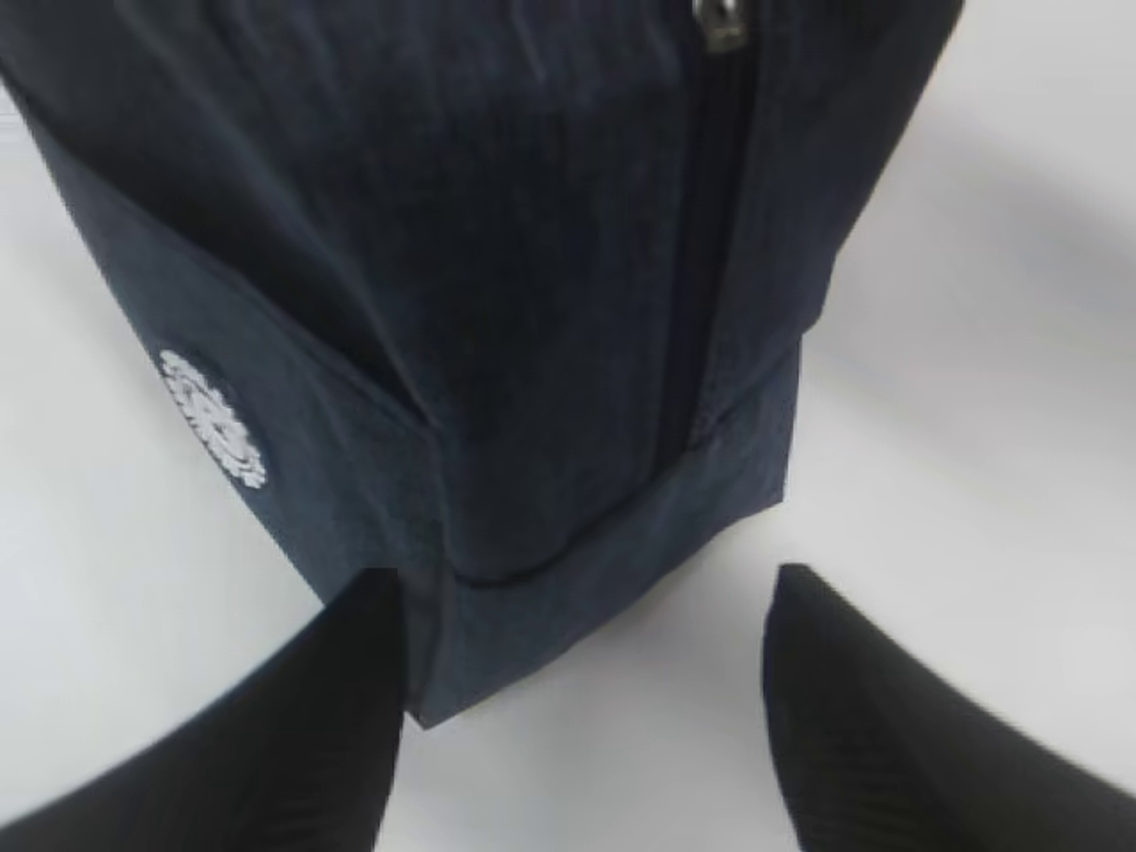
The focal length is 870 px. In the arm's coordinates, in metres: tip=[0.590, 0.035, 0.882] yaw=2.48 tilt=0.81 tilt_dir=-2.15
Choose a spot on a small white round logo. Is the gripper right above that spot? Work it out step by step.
Small white round logo: pixel (226, 448)
Spot straight below the gripper: (607, 693)
Gap right in the picture: about -0.062 m
Gap up in the picture: about 0.032 m
Picture right, in the arm's axes = (cos(yaw), sin(yaw)) = (cos(2.48), sin(2.48)) = (-0.789, 0.614)
Picture up, in the arm's axes = (-sin(yaw), cos(yaw)) = (-0.614, -0.789)
Move = gap right * picture right + gap up * picture up = -0.062 * (-0.789, 0.614) + 0.032 * (-0.614, -0.789) = (0.029, -0.063) m
New position = tip + move = (0.590, 0.035) + (0.029, -0.063) = (0.619, -0.028) m
Distance to move = sqrt(0.029^2 + (-0.063)^2) = 0.069 m
Lined up (within 0.02 m)? 0.069 >= 0.02, so no
